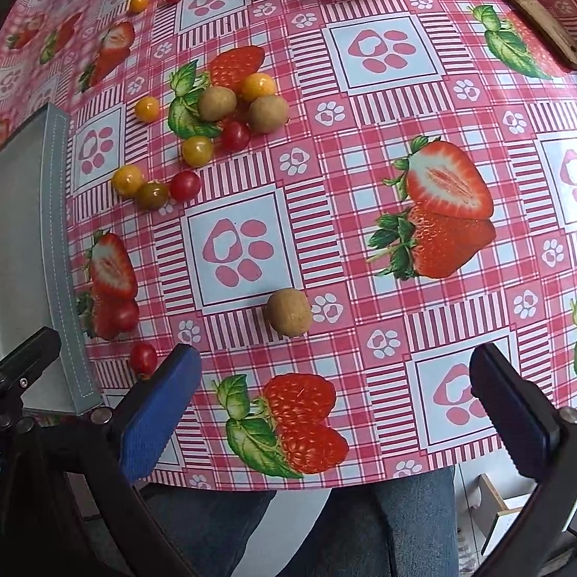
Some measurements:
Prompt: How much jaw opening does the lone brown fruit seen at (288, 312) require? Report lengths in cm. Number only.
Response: 2.5

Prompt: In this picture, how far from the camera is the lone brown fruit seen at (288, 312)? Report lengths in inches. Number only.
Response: 6.8

